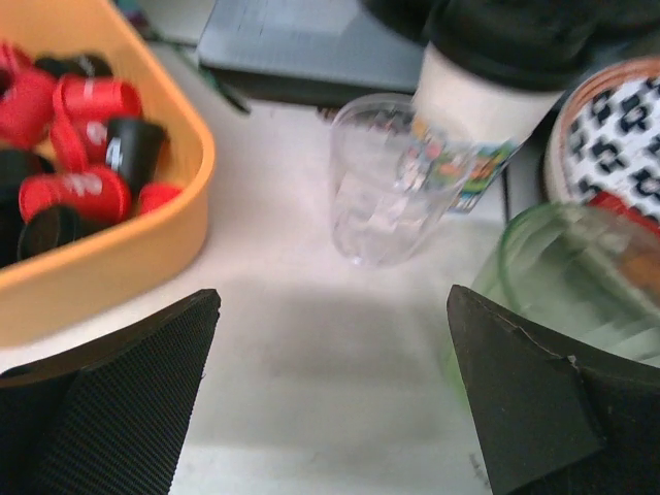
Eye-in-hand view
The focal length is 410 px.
Question: What is the distance that the fingertips are from the basket at (52, 291)?
Answer: That's about 11.1 cm.

